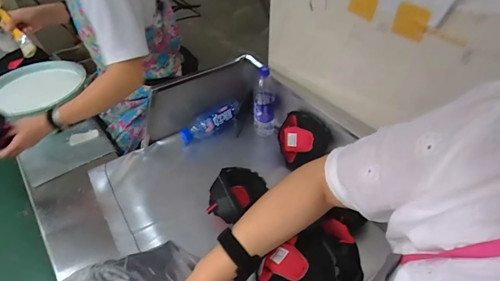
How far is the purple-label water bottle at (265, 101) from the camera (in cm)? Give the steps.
Opposite edges: (264, 65), (263, 136)
True span ≈ 21.0 cm
Apparent span = √((264 − 263)² + (136 − 65)²) = 71 px
Focal length ≈ 310 px
Distance from the camera = focal length × true span / apparent span = 310 × 21.0 / 71 = 91.7 cm
